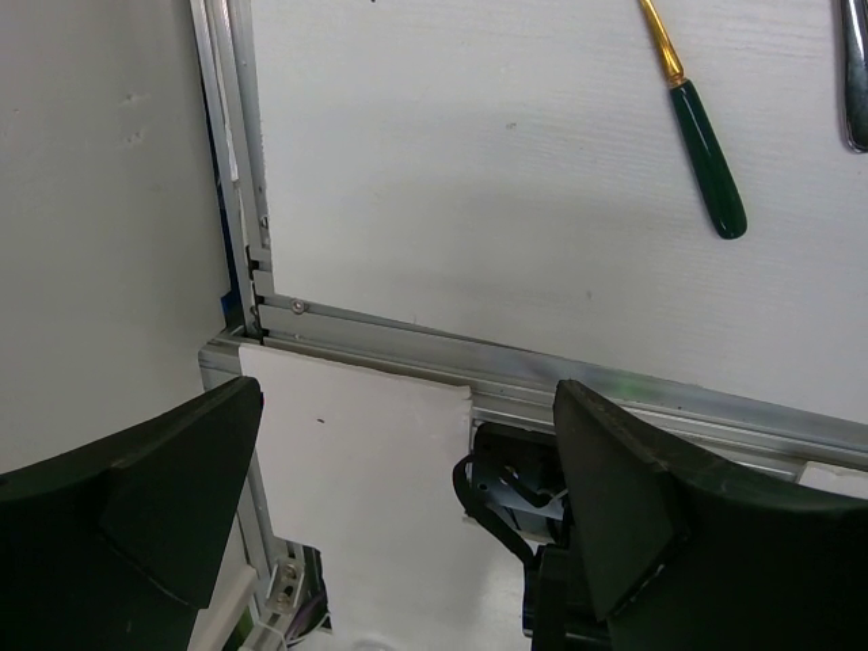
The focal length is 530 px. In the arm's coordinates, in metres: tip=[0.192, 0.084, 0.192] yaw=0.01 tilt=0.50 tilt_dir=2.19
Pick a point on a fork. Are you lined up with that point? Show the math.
Fork: pixel (705, 156)
Where the gripper would land: (512, 217)
Offset right in the picture ~ 0.091 m
Offset up in the picture ~ 0.040 m
Picture right, in the arm's axes = (cos(yaw), sin(yaw)) = (cos(0.01), sin(0.01)) = (1.000, 0.010)
Picture up, in the arm's axes = (-sin(yaw), cos(yaw)) = (-0.010, 1.000)
Move = offset right * picture right + offset up * picture up = 0.091 * (1.000, 0.010) + 0.040 * (-0.010, 1.000) = (0.091, 0.041) m
New position = tip + move = (0.192, 0.084) + (0.091, 0.041) = (0.283, 0.125) m
Distance to move = sqrt(0.091**2 + 0.041**2) = 0.100 m
Lined up (within 0.02 m)? 0.100 >= 0.02, so no
